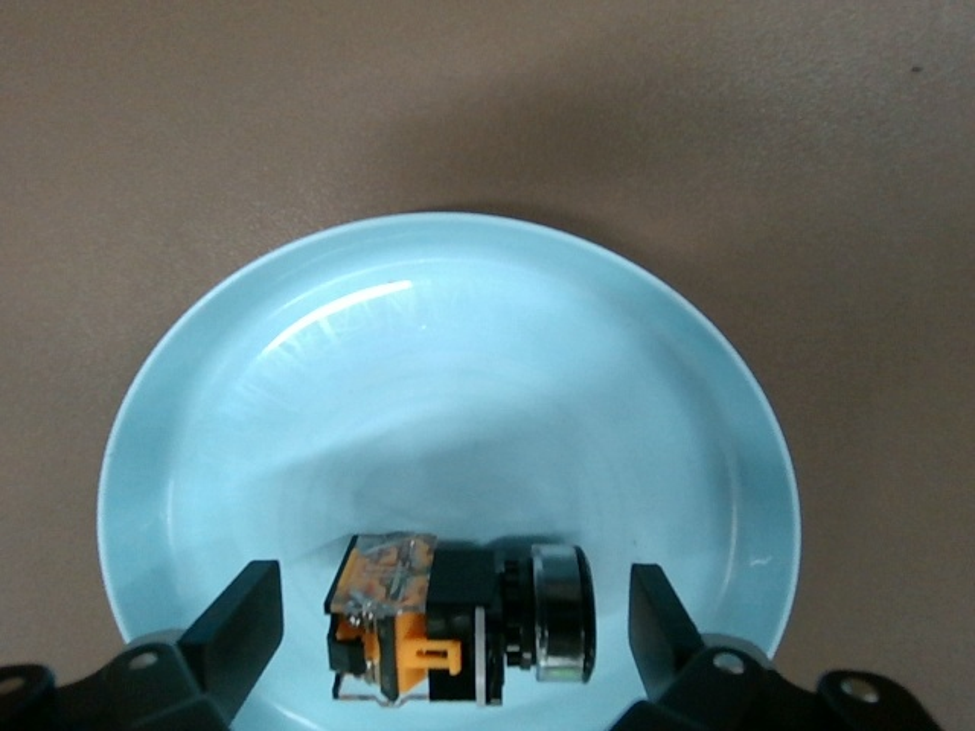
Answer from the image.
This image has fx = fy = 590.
Question: fingers -> the light blue plate at pixel (445, 373): lateral, vertical, depth?
Answer: 0.2 centimetres to the left, 6.2 centimetres up, 0.2 centimetres back

